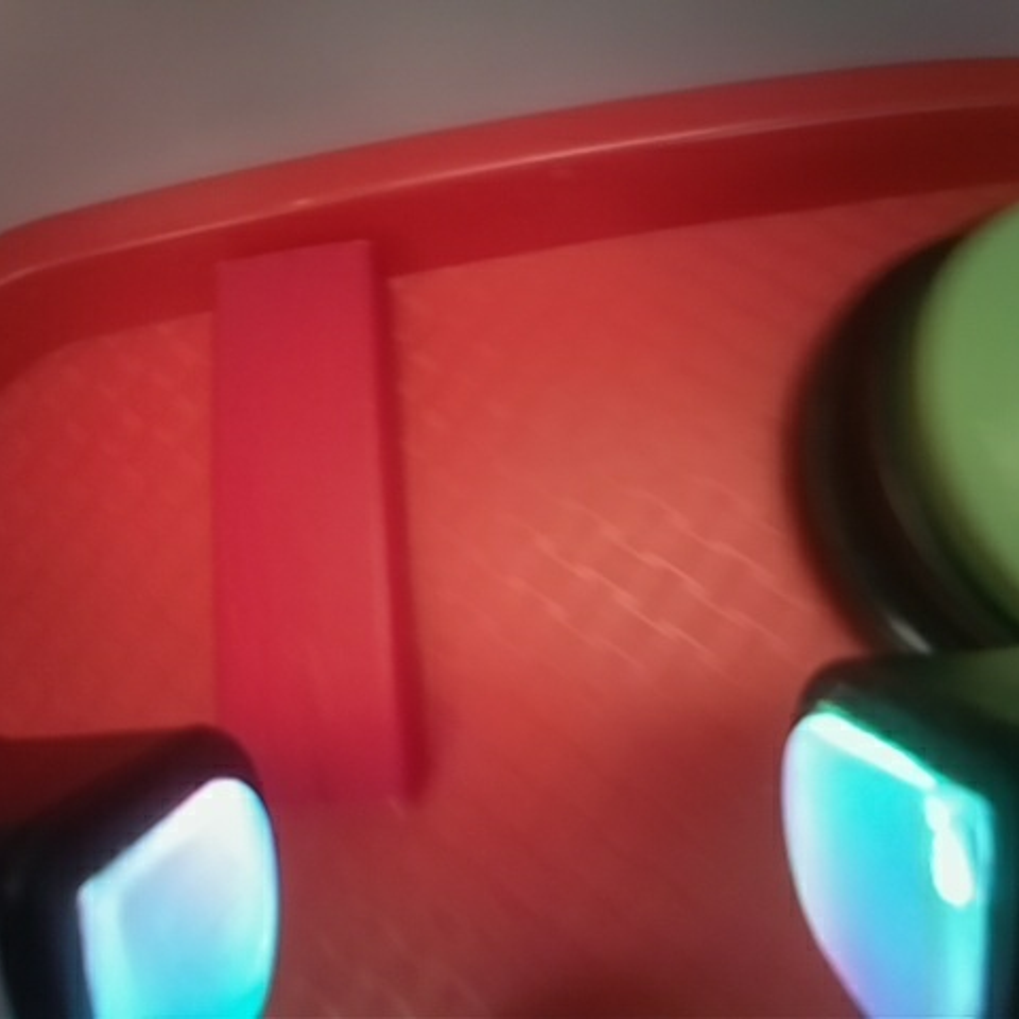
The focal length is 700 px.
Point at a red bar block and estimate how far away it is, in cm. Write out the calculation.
Pixel: (317, 680)
Endpoints: (293, 250), (323, 799)
Size in the image = √((323 − 293)² + (799 − 250)²) = 550 px
True size ≈ 8.9 cm
Distance from the camera = focal length × true size / size in the image = 700 × 8.9 / 550 = 11.3 cm
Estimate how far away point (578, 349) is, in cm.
12.3
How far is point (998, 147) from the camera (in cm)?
12.0
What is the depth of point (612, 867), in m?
0.106
